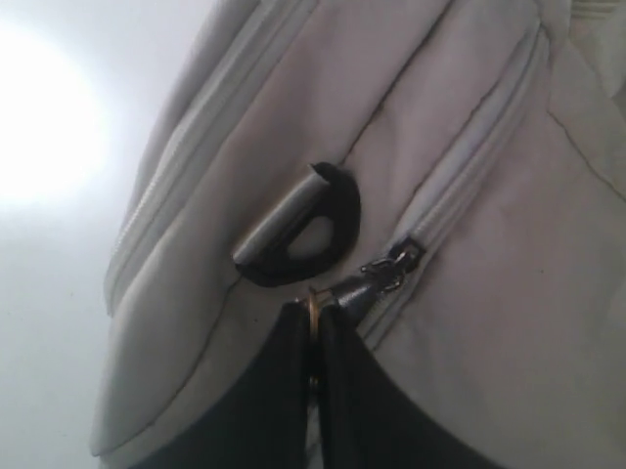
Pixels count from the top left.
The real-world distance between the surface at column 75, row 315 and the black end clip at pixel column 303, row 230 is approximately 10.4 inches.
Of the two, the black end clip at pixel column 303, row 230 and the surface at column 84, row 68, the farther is the surface at column 84, row 68.
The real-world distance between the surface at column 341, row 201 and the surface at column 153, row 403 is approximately 3.4 inches.
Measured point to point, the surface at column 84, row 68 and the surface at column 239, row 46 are 12.7 inches apart.
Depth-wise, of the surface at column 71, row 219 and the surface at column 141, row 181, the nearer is the surface at column 141, row 181.
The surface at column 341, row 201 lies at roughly 6.2 inches from the camera.
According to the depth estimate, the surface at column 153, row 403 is 5.9 inches from the camera.
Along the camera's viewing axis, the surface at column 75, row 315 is 13.7 inches out.
